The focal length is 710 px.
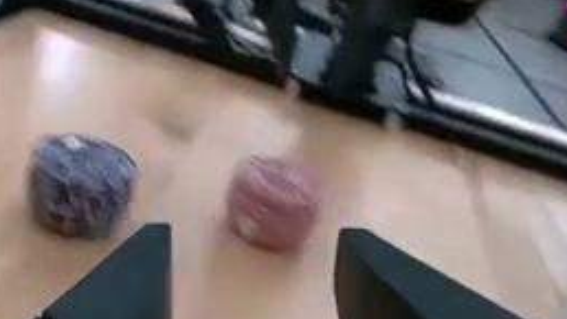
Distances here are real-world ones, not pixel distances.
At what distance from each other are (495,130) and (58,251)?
53.5 cm

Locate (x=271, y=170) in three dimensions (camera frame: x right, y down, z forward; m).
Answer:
(-0.009, 0.007, 0.462)

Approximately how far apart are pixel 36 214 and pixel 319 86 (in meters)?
0.406

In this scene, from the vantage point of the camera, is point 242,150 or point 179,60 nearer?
point 242,150

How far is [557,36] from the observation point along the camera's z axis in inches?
177.53

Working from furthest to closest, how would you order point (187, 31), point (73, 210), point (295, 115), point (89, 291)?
point (187, 31), point (295, 115), point (73, 210), point (89, 291)

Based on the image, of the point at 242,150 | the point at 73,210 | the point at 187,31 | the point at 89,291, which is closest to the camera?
the point at 89,291

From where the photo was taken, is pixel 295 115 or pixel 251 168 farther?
pixel 295 115

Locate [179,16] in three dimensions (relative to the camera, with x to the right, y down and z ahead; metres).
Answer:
(-0.116, -0.157, 0.778)

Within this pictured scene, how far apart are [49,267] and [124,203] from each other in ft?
0.187

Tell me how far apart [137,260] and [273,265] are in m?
0.352

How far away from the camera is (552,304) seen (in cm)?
50.9

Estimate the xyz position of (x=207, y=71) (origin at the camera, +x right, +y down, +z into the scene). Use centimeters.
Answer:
(-7.9, -9.0, 72.8)

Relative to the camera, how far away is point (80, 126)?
52.2 centimetres

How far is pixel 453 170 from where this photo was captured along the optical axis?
2.248ft

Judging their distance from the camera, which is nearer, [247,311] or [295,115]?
[247,311]

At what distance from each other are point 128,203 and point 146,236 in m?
0.314

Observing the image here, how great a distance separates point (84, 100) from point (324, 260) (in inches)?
9.58

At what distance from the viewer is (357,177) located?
0.604 meters

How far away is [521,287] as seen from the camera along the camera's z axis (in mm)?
518

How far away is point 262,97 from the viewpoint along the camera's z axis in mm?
709

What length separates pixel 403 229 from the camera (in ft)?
1.774

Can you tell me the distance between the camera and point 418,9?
1.396 feet
